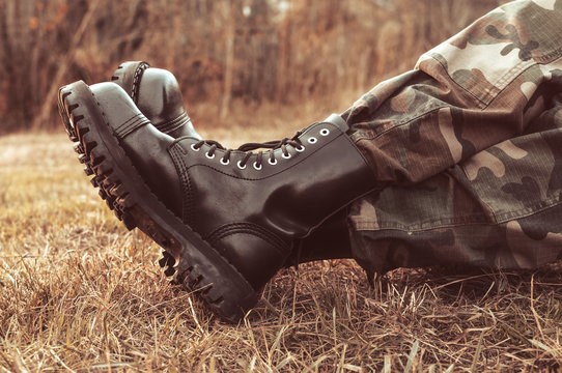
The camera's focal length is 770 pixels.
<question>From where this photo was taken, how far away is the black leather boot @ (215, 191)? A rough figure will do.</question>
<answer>That's 0.82 metres.</answer>
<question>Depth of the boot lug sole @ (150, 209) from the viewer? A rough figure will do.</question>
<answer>0.81 metres.</answer>
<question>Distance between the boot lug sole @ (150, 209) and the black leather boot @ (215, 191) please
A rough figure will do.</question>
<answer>My estimate is 0.07 metres.</answer>
